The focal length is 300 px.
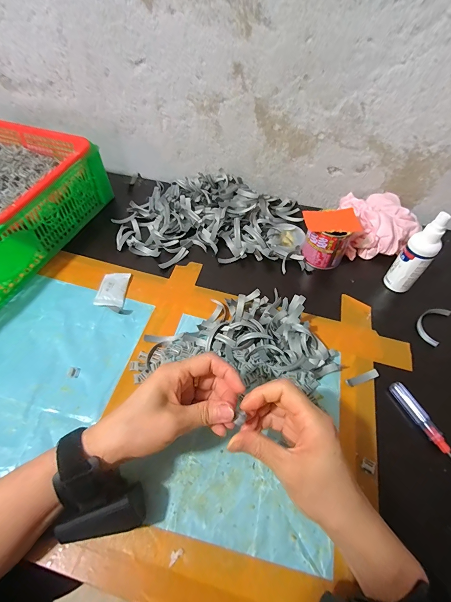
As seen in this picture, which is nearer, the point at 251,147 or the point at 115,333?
the point at 115,333

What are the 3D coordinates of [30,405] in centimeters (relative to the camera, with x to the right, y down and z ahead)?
(-22.5, 12.1, 34.2)

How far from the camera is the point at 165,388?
0.26 metres

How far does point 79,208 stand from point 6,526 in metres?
0.46

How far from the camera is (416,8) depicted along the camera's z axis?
0.35 meters

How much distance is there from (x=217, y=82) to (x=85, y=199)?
0.30 m

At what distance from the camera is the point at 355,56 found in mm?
402

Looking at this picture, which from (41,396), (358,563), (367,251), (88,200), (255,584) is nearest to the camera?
(358,563)

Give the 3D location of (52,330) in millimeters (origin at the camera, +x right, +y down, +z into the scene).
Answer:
(-233, 40, 400)

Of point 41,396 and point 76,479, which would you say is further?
point 41,396

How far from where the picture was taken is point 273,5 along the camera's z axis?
385mm

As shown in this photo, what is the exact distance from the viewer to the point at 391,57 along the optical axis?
0.39m

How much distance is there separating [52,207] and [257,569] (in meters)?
0.53

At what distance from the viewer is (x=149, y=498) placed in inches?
11.49

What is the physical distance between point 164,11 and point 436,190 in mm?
507

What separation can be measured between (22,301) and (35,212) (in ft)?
0.44

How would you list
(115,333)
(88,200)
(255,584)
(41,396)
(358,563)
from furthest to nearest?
(88,200) → (115,333) → (41,396) → (255,584) → (358,563)

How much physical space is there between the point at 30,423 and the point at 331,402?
345 mm

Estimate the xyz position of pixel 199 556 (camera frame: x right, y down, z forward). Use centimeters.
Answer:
(-2.4, 23.0, 26.6)

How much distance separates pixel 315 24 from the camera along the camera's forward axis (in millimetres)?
389

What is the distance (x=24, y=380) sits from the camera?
0.36 metres

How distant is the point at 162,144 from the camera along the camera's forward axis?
0.57 meters

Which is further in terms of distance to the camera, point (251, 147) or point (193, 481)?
point (251, 147)
